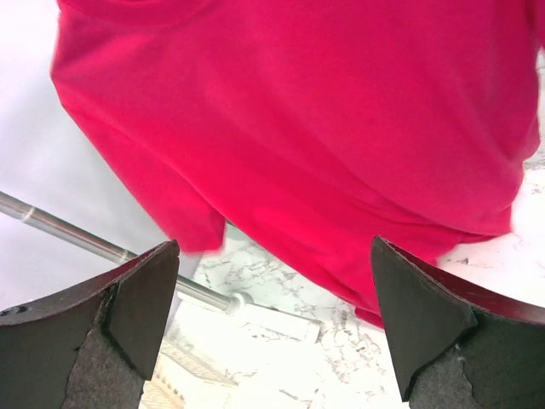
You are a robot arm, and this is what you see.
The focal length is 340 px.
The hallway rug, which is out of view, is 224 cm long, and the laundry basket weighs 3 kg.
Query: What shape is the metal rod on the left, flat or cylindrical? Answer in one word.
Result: Cylindrical
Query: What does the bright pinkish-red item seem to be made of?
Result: It seems to be made of soft fabric.
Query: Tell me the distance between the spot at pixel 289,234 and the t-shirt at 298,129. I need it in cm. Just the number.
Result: 12.9
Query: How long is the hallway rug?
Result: 224 cm long
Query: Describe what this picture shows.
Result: A bright pinkish-red garment is in front of two dark gripper fingers, with a metal rod and a pale speckled surface behind it.
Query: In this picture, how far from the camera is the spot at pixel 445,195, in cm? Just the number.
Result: 33.2
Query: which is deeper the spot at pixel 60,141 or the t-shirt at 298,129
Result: spot at pixel 60,141
